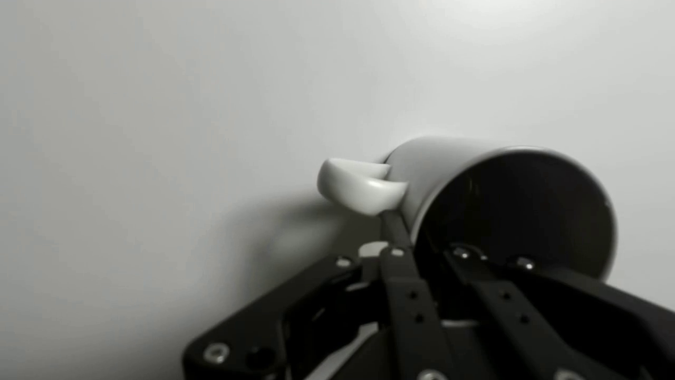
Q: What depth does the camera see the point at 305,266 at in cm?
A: 27.6
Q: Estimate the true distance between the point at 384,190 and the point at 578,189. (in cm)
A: 8.1
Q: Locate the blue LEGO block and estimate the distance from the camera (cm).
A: not in the image
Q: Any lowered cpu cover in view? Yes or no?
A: no
